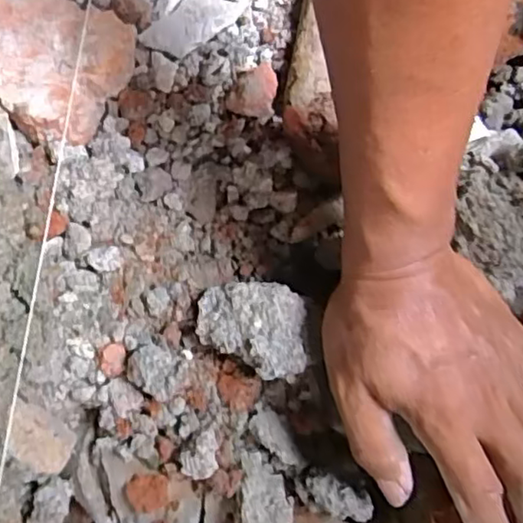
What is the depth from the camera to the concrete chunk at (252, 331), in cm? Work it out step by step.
Opposite edges: (195, 331), (307, 331)
Physical span across the line of sight ≈ 6.2 cm
Span in pixels = 307 − 195 = 112 px
Focal length ≈ 610 px
Depth = focal length × physical span ÷ span in pixels = 610 × 6.2 ÷ 112 = 33.8 cm
